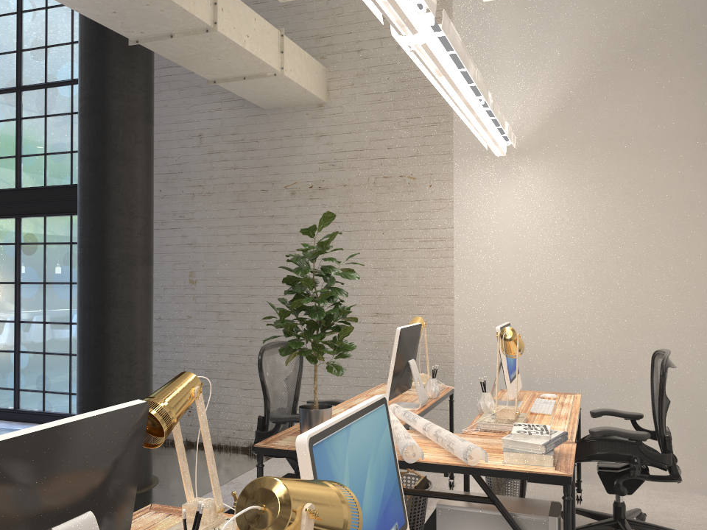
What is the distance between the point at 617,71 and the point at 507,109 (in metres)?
0.81

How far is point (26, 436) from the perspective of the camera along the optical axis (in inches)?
48.3

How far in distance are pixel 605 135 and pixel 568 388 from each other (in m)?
1.88

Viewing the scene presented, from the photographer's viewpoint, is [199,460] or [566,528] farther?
[199,460]

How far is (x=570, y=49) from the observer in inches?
192

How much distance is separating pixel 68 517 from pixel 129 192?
3.63 metres

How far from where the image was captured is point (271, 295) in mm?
5699

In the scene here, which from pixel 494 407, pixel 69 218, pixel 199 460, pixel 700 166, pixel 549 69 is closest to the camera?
pixel 494 407

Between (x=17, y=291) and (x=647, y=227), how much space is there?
627 centimetres

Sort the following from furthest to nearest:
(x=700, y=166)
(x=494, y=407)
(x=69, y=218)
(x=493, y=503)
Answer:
(x=69, y=218) → (x=700, y=166) → (x=494, y=407) → (x=493, y=503)

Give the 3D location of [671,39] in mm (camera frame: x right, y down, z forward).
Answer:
(2260, -1605, 4632)

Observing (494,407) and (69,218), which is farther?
(69,218)

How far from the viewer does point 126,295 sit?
4631 mm

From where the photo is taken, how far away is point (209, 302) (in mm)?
5919

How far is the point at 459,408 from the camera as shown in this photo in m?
5.10

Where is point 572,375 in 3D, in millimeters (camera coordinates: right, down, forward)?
(1623, 816, 4814)

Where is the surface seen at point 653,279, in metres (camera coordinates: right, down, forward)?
(2.14, 0.10, 4.64)

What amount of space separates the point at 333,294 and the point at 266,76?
2.34 metres

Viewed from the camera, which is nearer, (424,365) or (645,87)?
(645,87)

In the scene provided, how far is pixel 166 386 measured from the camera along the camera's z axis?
180cm

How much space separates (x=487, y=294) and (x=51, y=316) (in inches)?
184

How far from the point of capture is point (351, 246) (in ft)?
17.9

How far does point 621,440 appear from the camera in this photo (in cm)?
389
